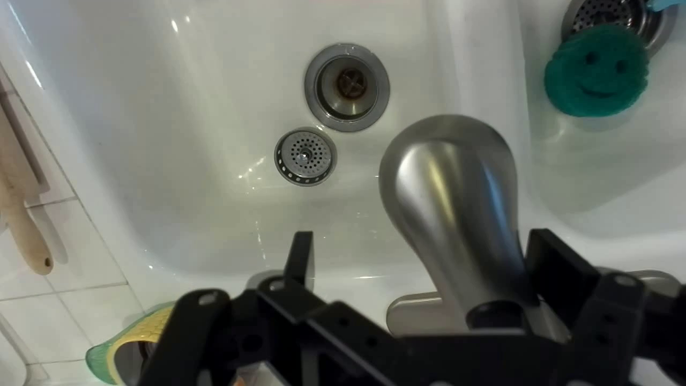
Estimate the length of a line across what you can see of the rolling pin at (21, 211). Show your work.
True size ≈ 16.7 cm
Endpoints: (3, 110), (32, 270)
Size in pixels = √((32 - 3)² + (270 - 110)²) = 163 px
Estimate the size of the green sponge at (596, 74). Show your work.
True size ≈ 9.5 cm
Endpoints: (596, 26), (596, 116)
Size in pixels = 116 - 26 = 90 px
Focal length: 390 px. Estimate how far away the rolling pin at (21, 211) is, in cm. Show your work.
Depth = focal length × true size / size in pixels = 390 × 16.7 / 163 = 40.0 cm
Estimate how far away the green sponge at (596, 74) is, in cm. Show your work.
Depth = focal length × true size / size in pixels = 390 × 9.5 / 90 = 41.2 cm
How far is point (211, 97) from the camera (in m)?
0.541
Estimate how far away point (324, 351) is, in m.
0.089
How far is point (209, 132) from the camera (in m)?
0.554
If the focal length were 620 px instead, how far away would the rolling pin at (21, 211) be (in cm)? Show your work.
Depth = focal length × true size / size in pixels = 620 × 16.7 / 163 = 63.5 cm
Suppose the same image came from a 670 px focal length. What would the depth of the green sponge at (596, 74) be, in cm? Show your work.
Depth = focal length × true size / size in pixels = 670 × 9.5 / 90 = 70.7 cm
